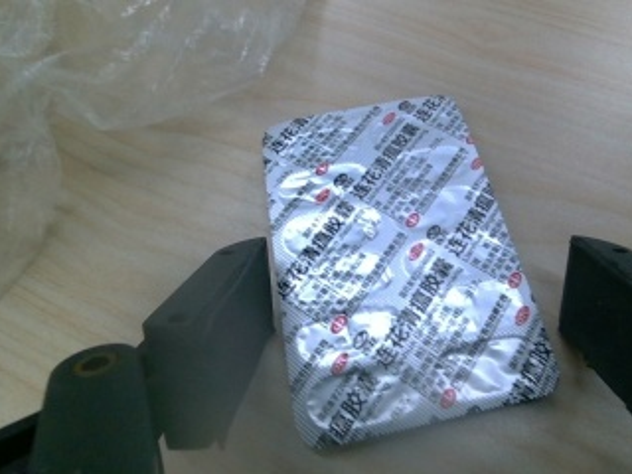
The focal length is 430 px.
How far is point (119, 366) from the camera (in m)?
0.060
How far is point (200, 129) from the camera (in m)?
0.132
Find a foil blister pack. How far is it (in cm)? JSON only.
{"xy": [413, 334], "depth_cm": 9.5}
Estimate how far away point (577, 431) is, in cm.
9.5
